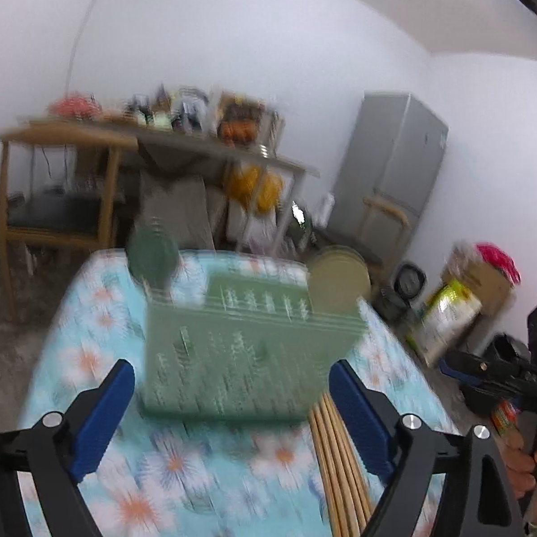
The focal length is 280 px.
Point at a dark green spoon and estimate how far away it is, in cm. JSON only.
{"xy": [154, 260], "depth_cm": 19.8}
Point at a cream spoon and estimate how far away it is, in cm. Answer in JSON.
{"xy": [339, 278], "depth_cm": 23.0}
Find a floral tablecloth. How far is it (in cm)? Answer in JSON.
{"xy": [184, 476], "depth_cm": 19.8}
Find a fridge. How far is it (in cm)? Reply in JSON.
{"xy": [390, 161], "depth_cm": 162.0}
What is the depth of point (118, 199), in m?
0.979
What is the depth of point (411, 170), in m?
1.674
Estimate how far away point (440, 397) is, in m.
1.135
